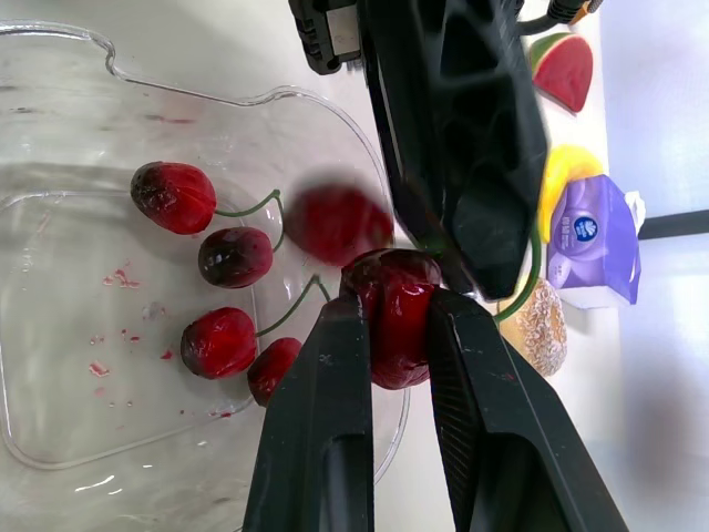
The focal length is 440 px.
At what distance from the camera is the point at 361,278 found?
3.57 inches

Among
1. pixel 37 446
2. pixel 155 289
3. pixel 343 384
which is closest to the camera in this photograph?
pixel 343 384

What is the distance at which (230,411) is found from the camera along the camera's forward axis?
0.199 metres

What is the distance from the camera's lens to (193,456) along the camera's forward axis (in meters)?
0.186

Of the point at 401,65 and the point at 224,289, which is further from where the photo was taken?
the point at 224,289

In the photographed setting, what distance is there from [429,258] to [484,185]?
22 mm

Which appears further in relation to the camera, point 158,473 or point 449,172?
point 158,473

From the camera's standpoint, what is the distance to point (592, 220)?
42.2 centimetres

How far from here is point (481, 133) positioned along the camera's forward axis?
7.3 cm

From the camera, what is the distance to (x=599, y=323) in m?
0.522

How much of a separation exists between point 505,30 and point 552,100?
19.57 inches

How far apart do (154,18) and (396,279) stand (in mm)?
185

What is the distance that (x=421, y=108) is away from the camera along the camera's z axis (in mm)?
75

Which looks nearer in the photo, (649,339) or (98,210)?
(98,210)

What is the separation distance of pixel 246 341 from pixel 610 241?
14.72 inches

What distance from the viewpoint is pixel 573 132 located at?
0.533 m

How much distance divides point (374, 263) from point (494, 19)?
0.048 meters

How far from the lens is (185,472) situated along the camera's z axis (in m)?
0.183

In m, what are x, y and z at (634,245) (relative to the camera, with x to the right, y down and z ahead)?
(0.279, -0.024, 0.429)

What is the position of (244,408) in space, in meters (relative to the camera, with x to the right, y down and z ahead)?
(-0.051, 0.065, 0.203)

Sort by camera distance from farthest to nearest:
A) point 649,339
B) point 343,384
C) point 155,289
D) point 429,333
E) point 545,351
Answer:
point 649,339
point 545,351
point 155,289
point 429,333
point 343,384

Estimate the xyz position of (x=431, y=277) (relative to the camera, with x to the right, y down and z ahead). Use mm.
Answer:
(16, 2, 90)

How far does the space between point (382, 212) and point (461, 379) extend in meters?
0.061
